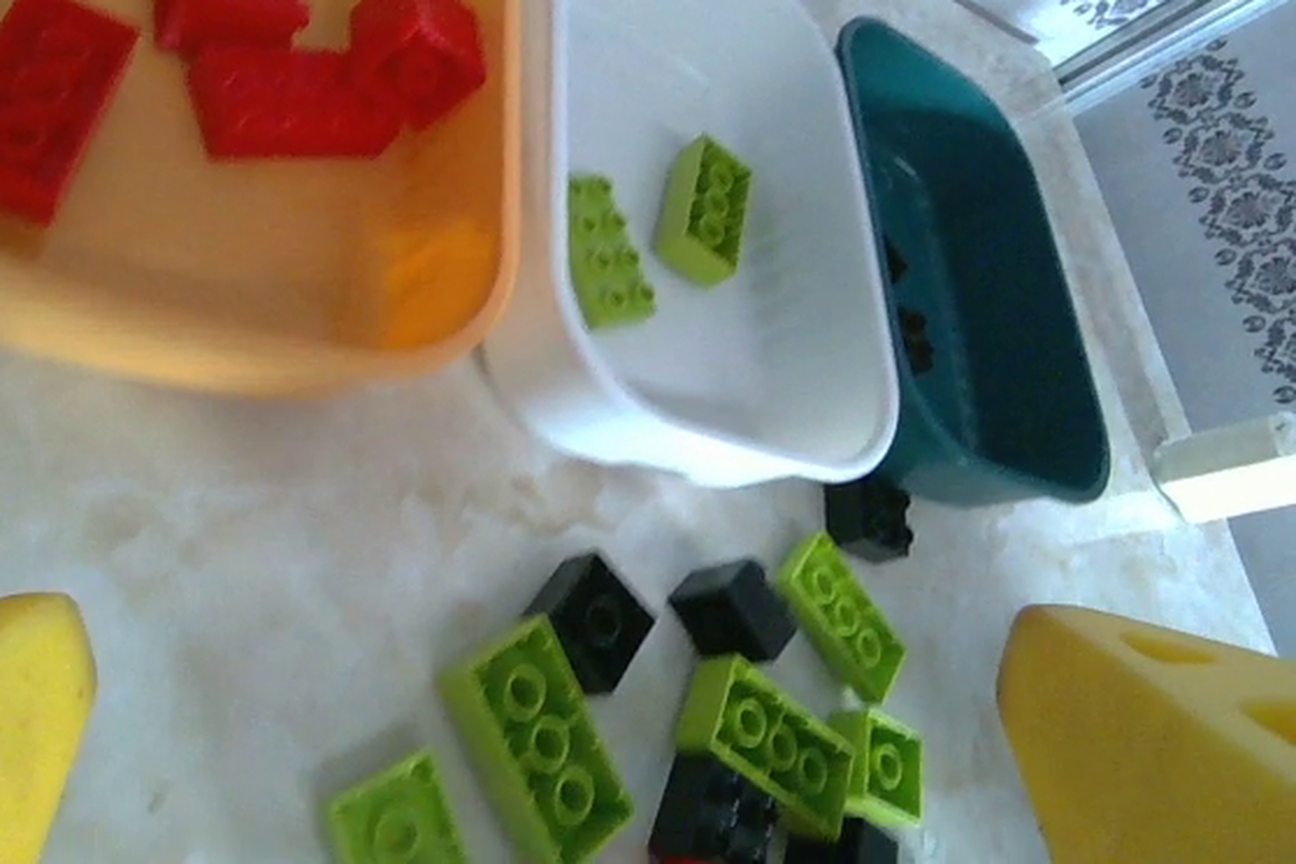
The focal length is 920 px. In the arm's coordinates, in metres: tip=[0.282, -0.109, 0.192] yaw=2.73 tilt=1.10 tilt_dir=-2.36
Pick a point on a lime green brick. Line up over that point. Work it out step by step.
Lime green brick: at (514, 695)
Going straight down, the gripper lands at: (116, 748)
Offset right in the image ≈ 0.105 m
Offset up in the image ≈ 0.019 m
Image right, in the arm's axes = (cos(yaw), sin(yaw)) = (cos(2.73), sin(2.73)) = (-0.916, 0.400)
Image up, in the arm's axes = (-sin(yaw), cos(yaw)) = (-0.400, -0.916)
Move = offset right × image right + offset up × image up = 0.105 × (-0.916, 0.400) + 0.019 × (-0.400, -0.916) = (-0.104, 0.025) m
New position = tip + move = (0.282, -0.109) + (-0.104, 0.025) = (0.178, -0.084) m
Length of the move = √((-0.104)² + 0.025²) = 0.107 m
Lined up to begin with (within 0.02 m)? 0.107 ≥ 0.02, so no
